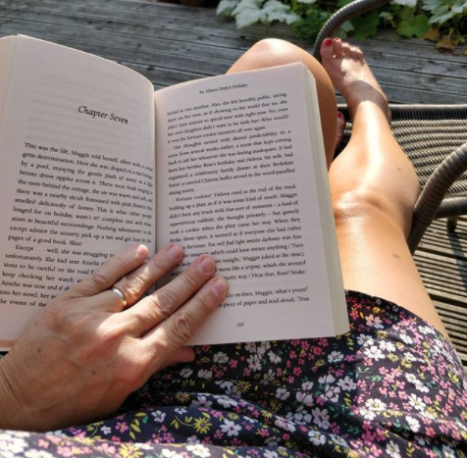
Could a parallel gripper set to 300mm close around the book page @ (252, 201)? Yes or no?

Yes

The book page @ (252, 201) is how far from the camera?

53.1cm

